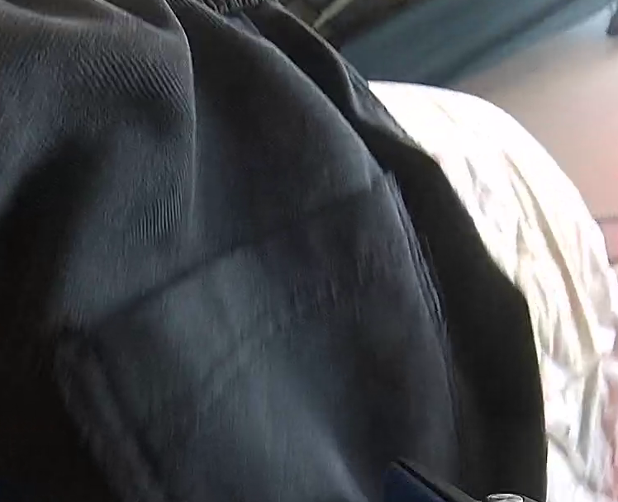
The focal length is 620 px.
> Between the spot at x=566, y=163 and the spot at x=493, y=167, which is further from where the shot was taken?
The spot at x=566, y=163
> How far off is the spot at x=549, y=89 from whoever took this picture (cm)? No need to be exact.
173 centimetres
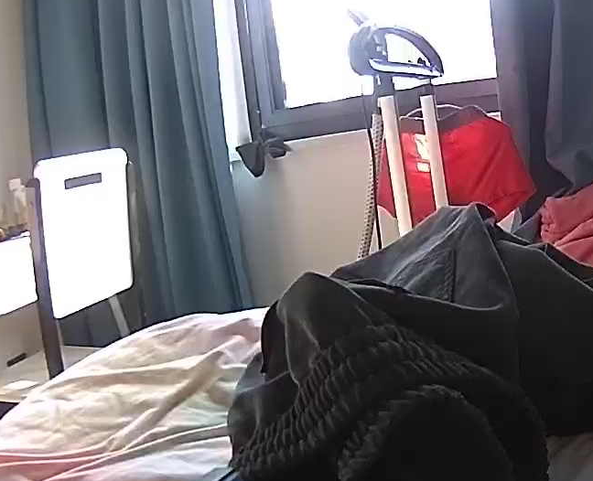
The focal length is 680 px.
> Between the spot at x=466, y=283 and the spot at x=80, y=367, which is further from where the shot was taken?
The spot at x=80, y=367
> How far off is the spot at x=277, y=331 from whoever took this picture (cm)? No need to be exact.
47 centimetres
